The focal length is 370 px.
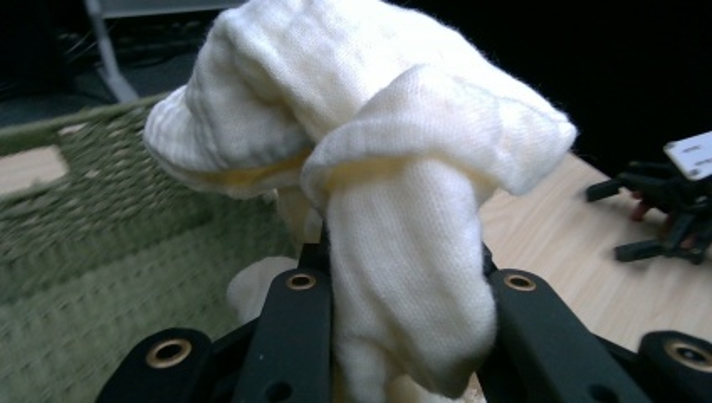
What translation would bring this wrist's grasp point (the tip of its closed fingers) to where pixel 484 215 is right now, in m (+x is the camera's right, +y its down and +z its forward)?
(0.141, 0.009, 0.313)

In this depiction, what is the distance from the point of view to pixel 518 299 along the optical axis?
0.070 meters

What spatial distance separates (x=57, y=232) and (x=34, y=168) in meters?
0.108

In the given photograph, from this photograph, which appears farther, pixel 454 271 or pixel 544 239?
pixel 544 239

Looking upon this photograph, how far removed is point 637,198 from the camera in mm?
488

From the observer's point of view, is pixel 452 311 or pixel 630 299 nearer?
pixel 452 311

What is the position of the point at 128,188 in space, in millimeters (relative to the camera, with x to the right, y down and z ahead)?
(-189, -11, 300)

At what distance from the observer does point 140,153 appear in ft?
0.939

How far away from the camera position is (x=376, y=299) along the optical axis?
6.9cm

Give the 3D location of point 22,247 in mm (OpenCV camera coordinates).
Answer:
(-254, 35, 275)

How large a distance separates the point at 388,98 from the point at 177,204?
0.322 metres

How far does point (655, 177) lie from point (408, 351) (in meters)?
0.509

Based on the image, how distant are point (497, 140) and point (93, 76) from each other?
1808 millimetres

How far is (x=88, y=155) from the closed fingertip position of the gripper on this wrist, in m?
0.253

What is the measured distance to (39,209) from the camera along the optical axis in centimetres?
26.3

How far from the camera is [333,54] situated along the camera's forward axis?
0.086 meters

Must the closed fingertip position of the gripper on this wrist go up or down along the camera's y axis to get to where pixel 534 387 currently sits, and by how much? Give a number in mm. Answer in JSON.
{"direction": "down", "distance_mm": 20}

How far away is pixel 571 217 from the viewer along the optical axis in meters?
0.458

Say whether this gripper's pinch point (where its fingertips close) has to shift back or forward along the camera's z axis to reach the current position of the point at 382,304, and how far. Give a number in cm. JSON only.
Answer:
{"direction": "back", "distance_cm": 4.5}

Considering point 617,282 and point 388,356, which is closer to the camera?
point 388,356

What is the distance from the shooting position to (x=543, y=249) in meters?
0.409

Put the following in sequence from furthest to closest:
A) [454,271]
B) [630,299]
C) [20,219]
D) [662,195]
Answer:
[662,195] > [630,299] > [20,219] > [454,271]

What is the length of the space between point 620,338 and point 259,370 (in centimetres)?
41.6

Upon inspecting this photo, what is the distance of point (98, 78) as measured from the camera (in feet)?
4.708

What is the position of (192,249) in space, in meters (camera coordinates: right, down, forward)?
(-0.142, 0.041, 0.314)

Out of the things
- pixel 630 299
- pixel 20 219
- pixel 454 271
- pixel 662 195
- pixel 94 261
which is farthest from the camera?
pixel 662 195
